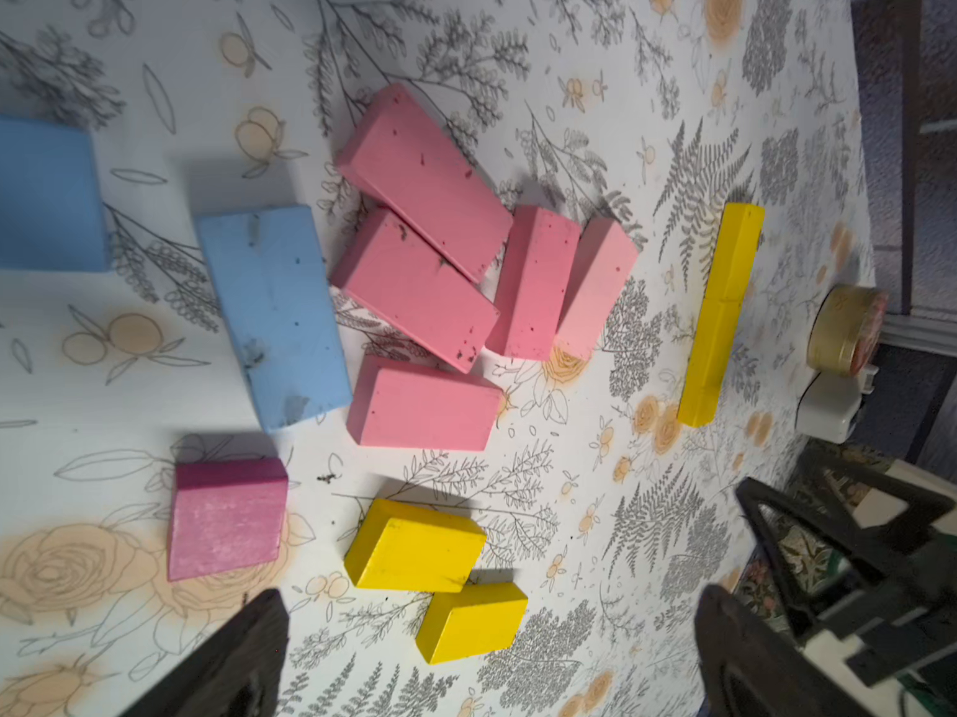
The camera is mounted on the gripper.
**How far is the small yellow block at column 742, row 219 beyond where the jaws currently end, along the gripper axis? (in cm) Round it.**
22

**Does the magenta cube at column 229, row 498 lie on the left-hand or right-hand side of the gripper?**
left

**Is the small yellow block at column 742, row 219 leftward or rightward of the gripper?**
right

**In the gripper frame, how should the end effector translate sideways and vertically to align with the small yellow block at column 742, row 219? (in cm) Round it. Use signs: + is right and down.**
(17, -5)

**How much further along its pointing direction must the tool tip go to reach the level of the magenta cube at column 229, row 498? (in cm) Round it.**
3

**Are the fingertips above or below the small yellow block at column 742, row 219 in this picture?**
below

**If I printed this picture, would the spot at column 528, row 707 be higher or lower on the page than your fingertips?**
lower

